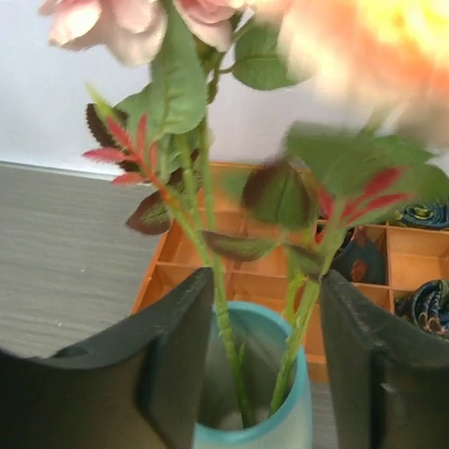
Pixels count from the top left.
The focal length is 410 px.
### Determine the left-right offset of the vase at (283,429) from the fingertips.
8 millimetres to the right

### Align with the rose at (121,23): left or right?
left

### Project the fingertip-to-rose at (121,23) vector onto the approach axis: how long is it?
roughly 42 millimetres

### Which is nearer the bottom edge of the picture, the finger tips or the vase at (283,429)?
the vase at (283,429)

